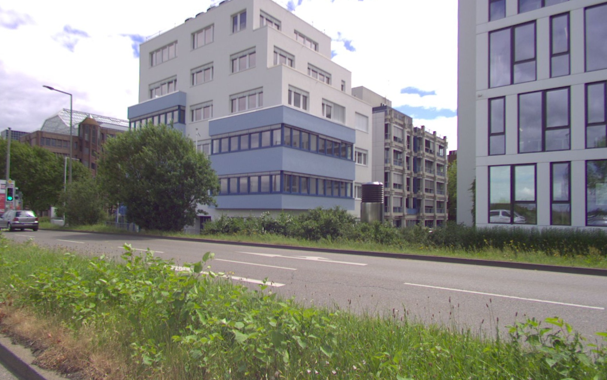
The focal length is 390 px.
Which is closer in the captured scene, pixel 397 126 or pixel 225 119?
pixel 225 119

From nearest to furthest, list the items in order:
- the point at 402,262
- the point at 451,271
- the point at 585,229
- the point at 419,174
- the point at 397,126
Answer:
the point at 451,271 → the point at 402,262 → the point at 585,229 → the point at 397,126 → the point at 419,174

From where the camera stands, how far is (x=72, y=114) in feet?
91.7

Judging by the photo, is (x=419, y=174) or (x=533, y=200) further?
(x=419, y=174)

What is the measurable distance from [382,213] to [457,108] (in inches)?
403

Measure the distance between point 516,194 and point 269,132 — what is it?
59.1ft

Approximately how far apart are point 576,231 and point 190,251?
17.2 metres

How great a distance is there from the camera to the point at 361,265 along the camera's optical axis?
9969 mm

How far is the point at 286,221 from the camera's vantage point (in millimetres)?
24549

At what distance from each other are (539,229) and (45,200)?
70.4m

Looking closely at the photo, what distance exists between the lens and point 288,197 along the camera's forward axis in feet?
102

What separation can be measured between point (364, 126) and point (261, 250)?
32356mm

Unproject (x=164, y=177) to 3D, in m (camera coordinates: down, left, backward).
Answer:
(-0.67, 7.56, -20.82)

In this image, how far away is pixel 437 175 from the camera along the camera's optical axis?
256 ft

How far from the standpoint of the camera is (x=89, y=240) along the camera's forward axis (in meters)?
18.3

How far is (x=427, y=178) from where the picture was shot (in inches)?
2903

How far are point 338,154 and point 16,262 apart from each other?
107ft

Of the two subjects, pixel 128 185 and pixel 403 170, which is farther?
pixel 403 170

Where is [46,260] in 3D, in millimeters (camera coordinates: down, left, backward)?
(1268, 4814, -6971)

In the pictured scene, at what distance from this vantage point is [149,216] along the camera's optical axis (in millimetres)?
20629

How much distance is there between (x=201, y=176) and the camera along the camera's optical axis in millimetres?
20804

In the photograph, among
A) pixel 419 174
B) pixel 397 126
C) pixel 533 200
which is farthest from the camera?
pixel 419 174

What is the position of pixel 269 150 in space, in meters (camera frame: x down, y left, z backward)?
(-3.12, 2.73, -31.41)
